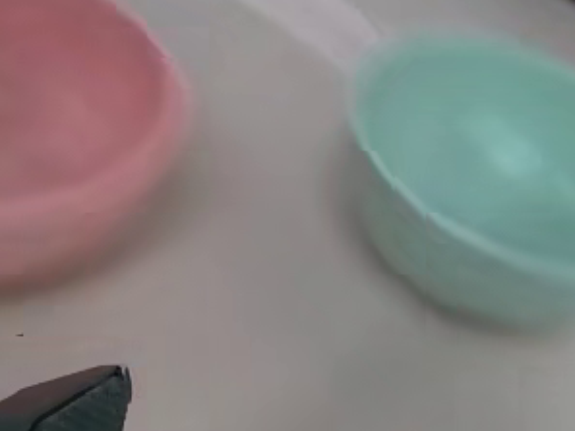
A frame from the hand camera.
> Depth to the green bowl at (515, 198), please. [inches] Tell me briefly.
Estimated at 13.2 in.
> Can you tell if the surface at (568, 124) is closer to the camera than the surface at (411, 234)?
No
> Report the depth value at the surface at (72, 209). [inches] Tell me briefly.
8.6 in, roughly.
> which one is more distant the surface at (453, 145) or the surface at (494, 314)
Tell me briefly.
The surface at (453, 145) is farther.
> what depth is the surface at (473, 337) at
[inches] Tell me briefly.
The surface at (473, 337) sits about 10.7 in away.
